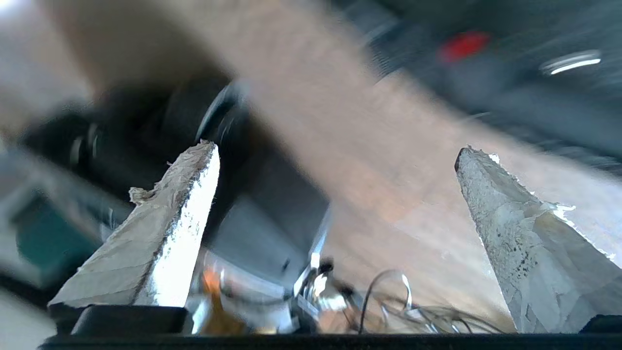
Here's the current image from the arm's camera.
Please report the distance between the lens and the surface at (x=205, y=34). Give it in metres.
0.431 metres
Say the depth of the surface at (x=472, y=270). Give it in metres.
0.633 metres
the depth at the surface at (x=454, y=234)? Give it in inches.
22.2 inches
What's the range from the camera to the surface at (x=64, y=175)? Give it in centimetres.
35.2 centimetres
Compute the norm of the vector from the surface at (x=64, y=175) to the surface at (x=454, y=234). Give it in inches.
23.1 inches
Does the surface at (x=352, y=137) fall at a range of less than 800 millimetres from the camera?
Yes
